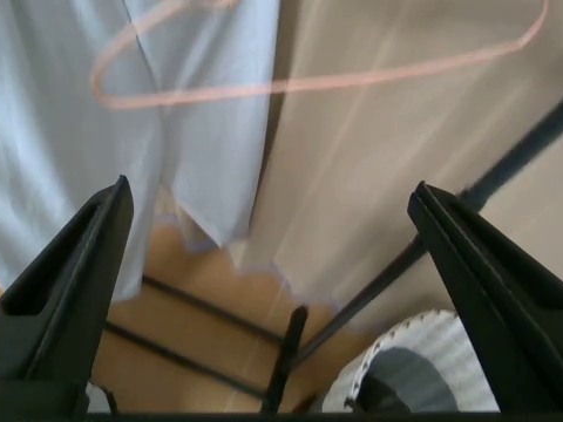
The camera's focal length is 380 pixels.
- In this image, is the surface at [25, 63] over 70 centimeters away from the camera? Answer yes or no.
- no
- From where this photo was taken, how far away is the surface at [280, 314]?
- about 108.3 centimeters
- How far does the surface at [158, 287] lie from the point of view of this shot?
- about 103.4 centimeters
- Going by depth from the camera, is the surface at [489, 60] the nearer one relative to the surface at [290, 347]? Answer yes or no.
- yes
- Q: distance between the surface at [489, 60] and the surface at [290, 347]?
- about 80.4 centimeters
